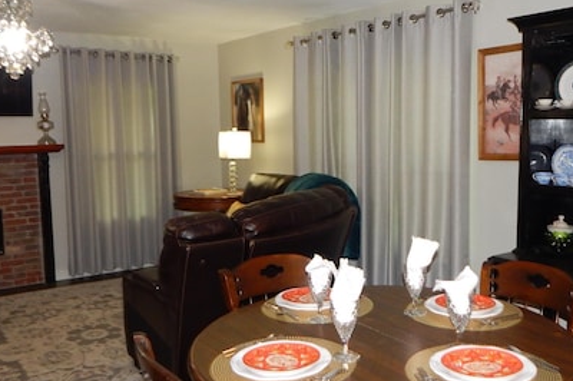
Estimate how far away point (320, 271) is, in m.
1.93
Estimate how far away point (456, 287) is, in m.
1.68
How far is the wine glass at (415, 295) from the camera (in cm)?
201.0
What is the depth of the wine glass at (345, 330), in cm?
162.0
